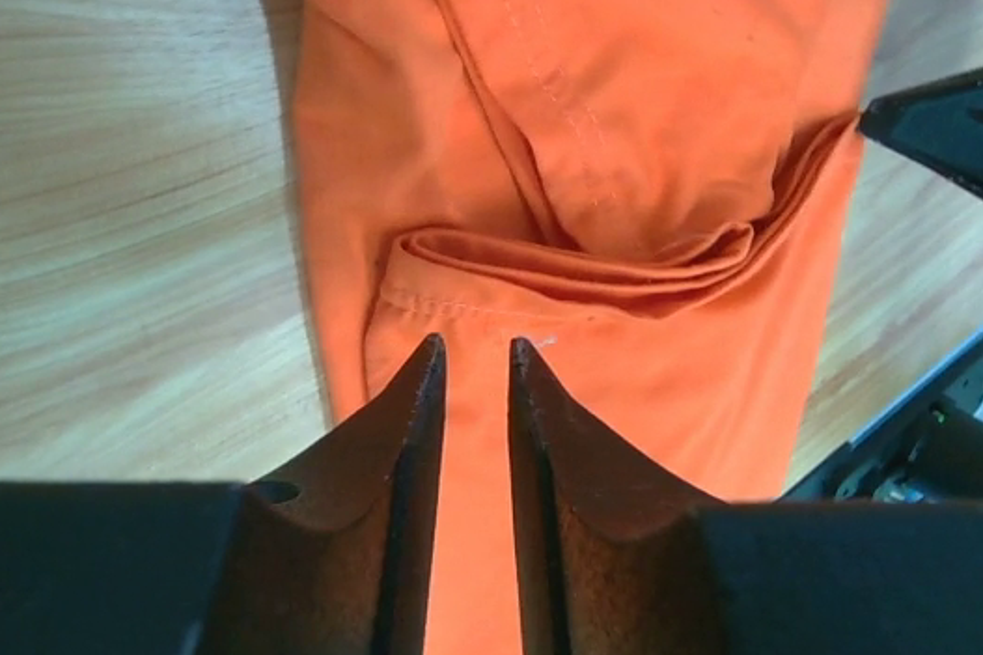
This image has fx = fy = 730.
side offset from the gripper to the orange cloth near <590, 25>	2.7 centimeters to the right
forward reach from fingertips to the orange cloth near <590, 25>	7.4 centimeters
